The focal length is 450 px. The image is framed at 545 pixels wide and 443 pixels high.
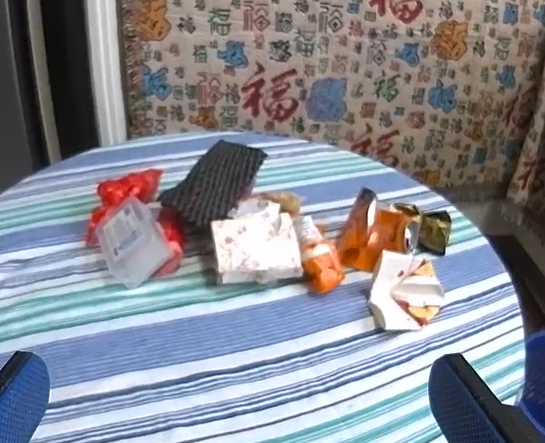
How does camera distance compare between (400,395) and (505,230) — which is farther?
(505,230)

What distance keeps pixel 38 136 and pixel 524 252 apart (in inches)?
48.82

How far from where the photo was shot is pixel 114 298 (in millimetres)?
386

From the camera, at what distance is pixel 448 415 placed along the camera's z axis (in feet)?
0.327

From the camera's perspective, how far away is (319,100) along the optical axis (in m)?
0.888

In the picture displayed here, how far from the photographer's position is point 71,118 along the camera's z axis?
780 mm

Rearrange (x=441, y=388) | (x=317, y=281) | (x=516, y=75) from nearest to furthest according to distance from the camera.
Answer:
(x=441, y=388), (x=317, y=281), (x=516, y=75)

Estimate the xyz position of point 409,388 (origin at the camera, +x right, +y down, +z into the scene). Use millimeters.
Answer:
(110, 130, 328)

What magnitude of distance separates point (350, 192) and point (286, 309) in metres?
0.227

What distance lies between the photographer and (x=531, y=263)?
1.095m

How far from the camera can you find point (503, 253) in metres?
1.199

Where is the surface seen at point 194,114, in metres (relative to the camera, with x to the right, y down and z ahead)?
(-0.153, -0.212, 0.871)

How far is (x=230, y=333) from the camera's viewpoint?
0.367 meters

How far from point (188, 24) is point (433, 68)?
1.657 ft

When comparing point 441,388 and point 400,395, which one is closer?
point 441,388

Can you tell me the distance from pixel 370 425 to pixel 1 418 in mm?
277

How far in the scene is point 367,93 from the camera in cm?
89.0

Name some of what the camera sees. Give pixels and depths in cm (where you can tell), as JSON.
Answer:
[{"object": "black mesh sheet", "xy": [216, 185]}, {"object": "red wrapper", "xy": [129, 189], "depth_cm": 47.1}, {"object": "floral packet", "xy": [248, 249], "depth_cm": 40.1}, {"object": "clear plastic box", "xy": [133, 249]}]
